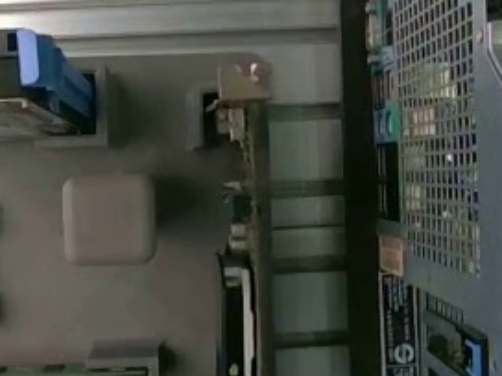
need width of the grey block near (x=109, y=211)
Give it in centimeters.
Roughly 2.9cm

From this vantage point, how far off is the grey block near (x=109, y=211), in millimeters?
Roughly 232mm

